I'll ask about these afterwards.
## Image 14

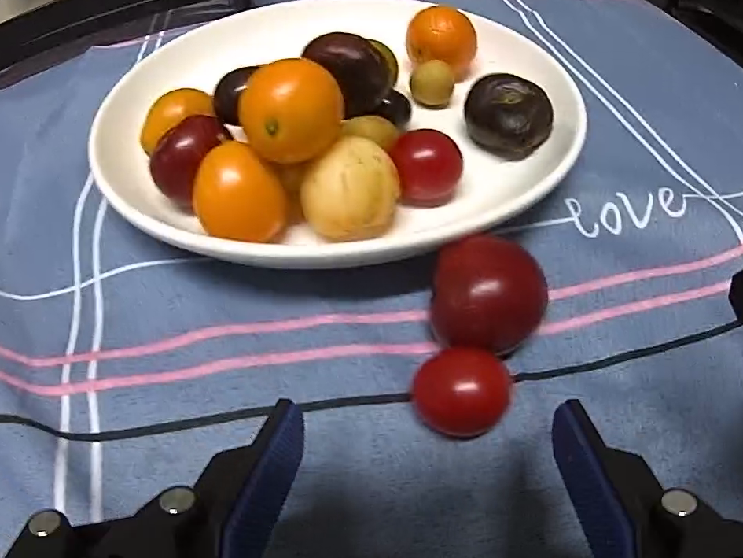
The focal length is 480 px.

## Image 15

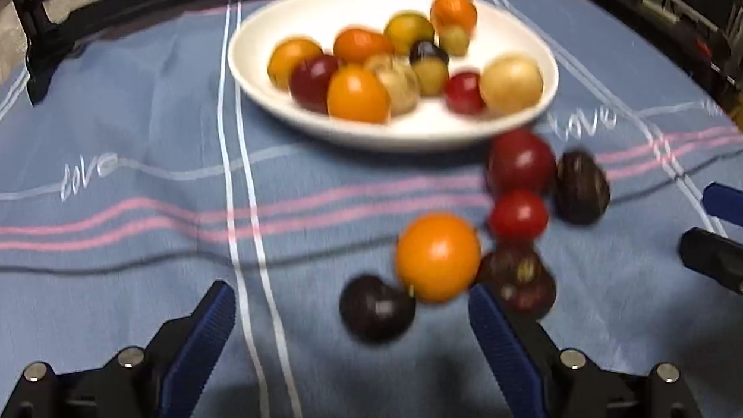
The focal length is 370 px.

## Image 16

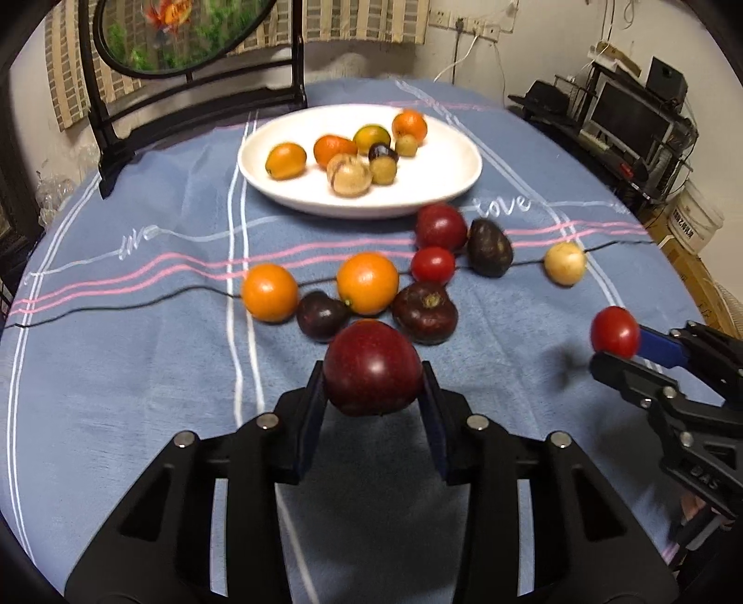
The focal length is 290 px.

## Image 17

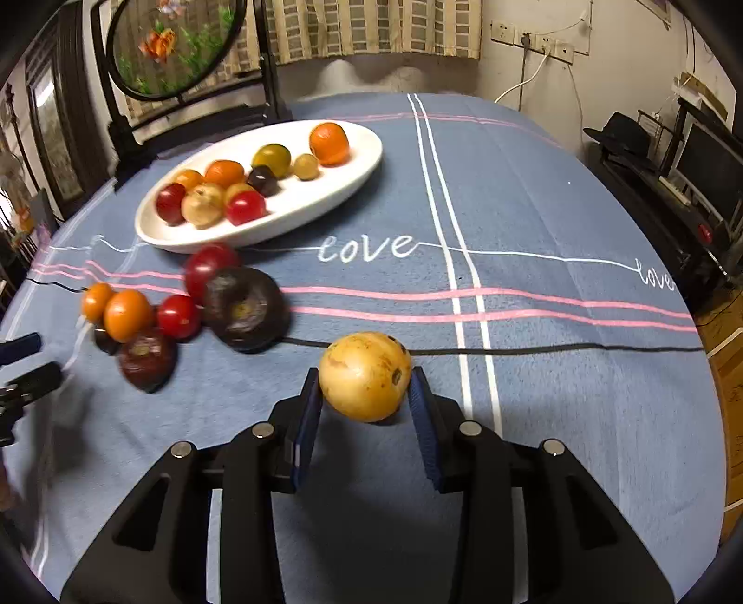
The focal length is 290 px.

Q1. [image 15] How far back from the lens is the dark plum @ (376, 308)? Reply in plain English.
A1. 137 millimeters from the camera.

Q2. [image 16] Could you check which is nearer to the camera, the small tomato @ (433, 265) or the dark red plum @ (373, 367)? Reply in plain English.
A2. That would be the dark red plum.

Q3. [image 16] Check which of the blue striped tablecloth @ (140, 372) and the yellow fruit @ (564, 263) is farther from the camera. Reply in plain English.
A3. The more distant is the yellow fruit.

